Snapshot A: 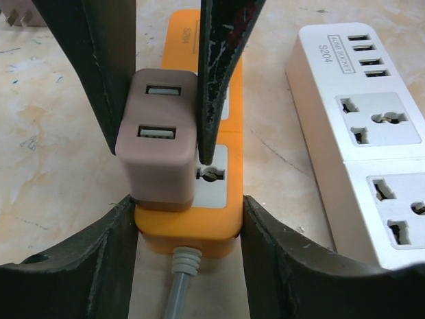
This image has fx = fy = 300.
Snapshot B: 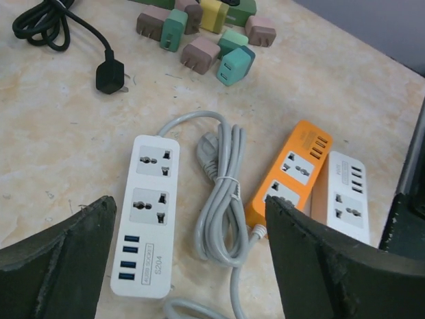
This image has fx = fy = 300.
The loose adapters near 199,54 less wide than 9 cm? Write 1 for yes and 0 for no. 1
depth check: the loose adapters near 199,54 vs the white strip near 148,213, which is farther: loose adapters
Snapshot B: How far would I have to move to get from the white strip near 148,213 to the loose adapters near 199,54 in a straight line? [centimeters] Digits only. 24.5
